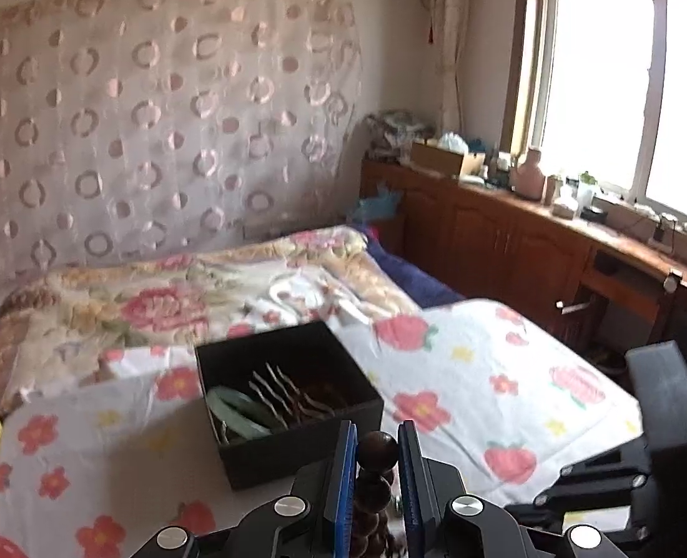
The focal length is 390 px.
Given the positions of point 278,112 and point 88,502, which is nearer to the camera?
point 88,502

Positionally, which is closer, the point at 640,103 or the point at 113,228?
the point at 640,103

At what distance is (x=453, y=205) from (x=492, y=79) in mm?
853

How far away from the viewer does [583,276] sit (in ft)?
4.02

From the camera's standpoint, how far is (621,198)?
4.631 feet

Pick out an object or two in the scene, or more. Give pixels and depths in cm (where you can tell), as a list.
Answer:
- floral quilt [179, 293]: 111.5 cm
- brown wooden bead bracelet [377, 454]

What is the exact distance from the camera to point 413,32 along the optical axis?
2100 millimetres

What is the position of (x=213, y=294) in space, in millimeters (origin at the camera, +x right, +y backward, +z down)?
(-392, -1113, 39)

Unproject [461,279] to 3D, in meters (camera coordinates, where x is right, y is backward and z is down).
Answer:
(0.561, -1.784, -0.003)

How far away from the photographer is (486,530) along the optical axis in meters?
0.06

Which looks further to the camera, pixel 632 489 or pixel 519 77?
pixel 519 77

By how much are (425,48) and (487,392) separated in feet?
8.04

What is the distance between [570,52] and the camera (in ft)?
4.94

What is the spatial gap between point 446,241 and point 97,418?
1.74m

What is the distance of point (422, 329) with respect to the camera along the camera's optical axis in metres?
0.48

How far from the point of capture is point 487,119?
77.16 inches

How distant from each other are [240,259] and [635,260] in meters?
1.38

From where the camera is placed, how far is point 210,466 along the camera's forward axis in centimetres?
27.2
